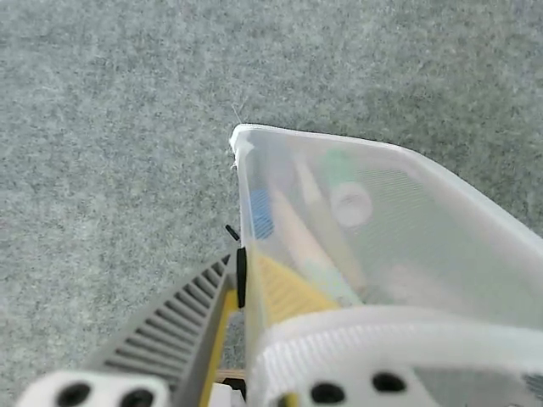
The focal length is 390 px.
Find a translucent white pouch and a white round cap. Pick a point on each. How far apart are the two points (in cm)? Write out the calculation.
Translucent white pouch: at (407, 246), depth ≈ 19.6 cm
White round cap: at (349, 204), depth ≈ 20.4 cm
Difference in the image plane ≈ 3.4 cm
Depth difference = 20.4 - 19.6 = 0.8 cm
Straight-line distance = √(difference in the image plane² + depth difference²) = √(3.4² + 0.8²) = 3.5 cm
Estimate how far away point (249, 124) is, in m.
0.26
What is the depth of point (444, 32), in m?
0.27
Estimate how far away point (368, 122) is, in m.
0.27
